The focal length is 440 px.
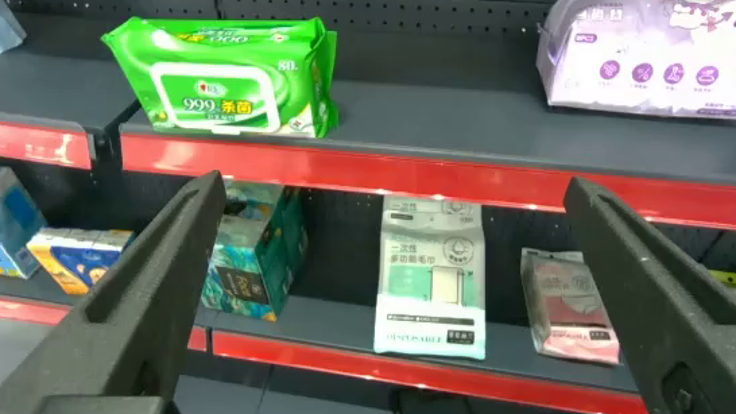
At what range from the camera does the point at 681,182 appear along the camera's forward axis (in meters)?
0.401

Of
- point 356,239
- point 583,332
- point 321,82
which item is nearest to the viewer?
point 321,82

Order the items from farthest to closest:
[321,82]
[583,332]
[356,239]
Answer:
[356,239] > [583,332] > [321,82]

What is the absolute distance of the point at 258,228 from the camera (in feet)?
2.263

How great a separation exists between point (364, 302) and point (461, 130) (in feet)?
1.459

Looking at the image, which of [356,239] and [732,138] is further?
[356,239]

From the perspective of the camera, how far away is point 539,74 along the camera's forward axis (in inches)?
22.08

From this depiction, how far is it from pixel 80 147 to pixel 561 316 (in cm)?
73.9

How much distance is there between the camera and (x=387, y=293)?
2.408 feet

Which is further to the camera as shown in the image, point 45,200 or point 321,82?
point 45,200

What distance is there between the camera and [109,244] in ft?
2.586

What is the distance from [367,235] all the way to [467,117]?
46.8 centimetres

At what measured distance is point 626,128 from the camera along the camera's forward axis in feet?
1.523

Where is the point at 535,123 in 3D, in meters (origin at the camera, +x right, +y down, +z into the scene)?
(0.179, -0.089, 0.474)

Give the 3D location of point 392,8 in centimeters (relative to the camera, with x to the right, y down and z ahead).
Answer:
(3.8, -29.2, 65.7)

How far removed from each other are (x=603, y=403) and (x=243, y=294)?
0.609m

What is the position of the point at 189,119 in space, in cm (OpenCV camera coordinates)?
(-18.3, -9.0, 45.6)

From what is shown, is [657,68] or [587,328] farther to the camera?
[587,328]

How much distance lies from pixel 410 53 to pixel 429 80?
3.34 inches

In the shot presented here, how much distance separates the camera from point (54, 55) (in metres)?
0.628

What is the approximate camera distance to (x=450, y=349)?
701mm

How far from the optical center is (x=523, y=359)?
719mm

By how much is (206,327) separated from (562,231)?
683 millimetres
